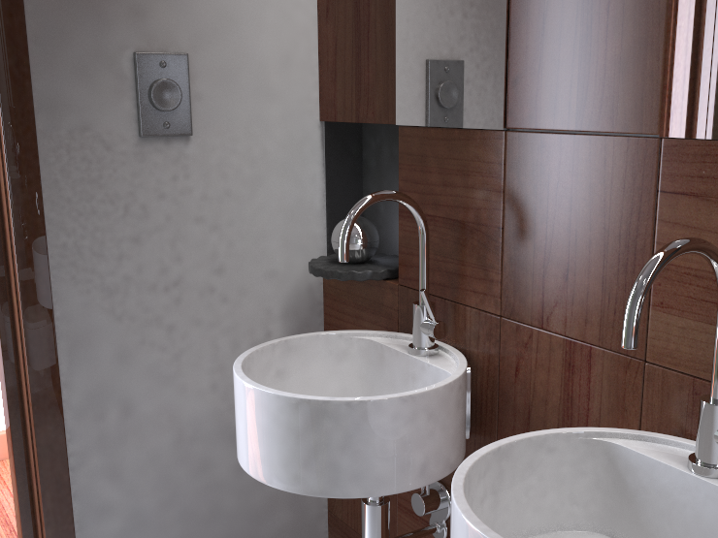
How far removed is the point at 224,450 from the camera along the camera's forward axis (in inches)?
77.0

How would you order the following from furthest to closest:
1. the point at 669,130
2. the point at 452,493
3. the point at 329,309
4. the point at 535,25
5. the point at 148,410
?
1. the point at 329,309
2. the point at 148,410
3. the point at 535,25
4. the point at 669,130
5. the point at 452,493

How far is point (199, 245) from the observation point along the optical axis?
185cm

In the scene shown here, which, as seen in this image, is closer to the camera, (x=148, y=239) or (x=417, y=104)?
(x=417, y=104)

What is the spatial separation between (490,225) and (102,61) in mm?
813

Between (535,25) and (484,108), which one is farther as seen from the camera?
(484,108)

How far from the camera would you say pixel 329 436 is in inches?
52.9

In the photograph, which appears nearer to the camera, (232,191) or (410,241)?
(410,241)

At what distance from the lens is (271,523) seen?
2.05 m

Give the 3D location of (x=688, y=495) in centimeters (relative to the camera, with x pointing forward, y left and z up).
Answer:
(108, -42, -29)

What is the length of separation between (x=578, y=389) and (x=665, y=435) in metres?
0.19

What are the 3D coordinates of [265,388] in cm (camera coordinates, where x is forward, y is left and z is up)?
(139, 15, -19)

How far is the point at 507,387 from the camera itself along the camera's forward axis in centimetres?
149

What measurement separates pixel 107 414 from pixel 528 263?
945 mm

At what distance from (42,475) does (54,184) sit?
586 millimetres

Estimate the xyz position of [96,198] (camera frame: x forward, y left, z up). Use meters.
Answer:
(1.72, 0.52, 0.14)

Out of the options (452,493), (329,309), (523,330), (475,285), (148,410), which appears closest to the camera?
(452,493)

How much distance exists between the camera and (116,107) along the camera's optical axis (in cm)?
171

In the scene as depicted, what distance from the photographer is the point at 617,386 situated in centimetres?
127

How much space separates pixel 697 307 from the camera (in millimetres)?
1137

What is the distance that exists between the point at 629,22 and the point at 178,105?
93 cm

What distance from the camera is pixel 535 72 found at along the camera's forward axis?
1351 mm

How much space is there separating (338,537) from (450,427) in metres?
0.81
